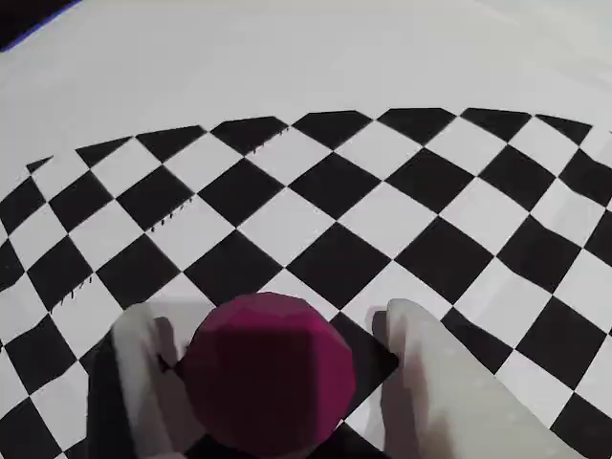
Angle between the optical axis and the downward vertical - 38°
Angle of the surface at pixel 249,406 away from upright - 58°
